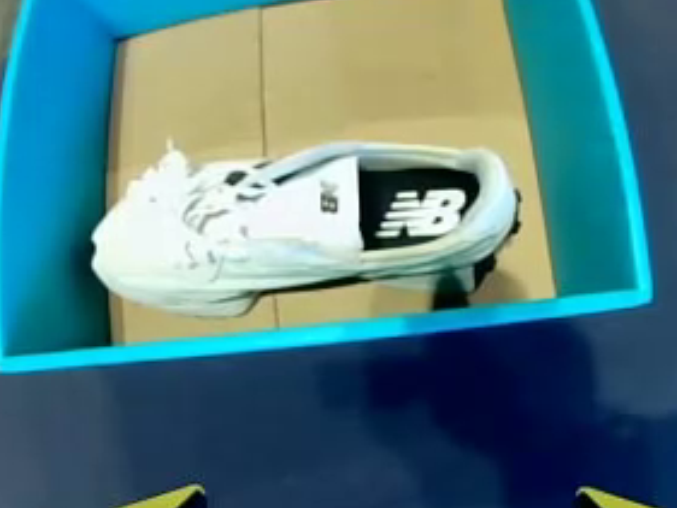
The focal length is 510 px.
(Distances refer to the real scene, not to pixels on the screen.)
Query: Point (560, 203) to point (340, 249), how far? Tell me briefly.
Result: About 0.164 m, straight-line.
Query: From this vantage point, how far off is point (169, 116)? Tell me briefly.
Result: Looks like 0.407 m.
Query: Give me the range from the camera to point (63, 143). Tell me briefly.
Result: Close to 0.345 m.
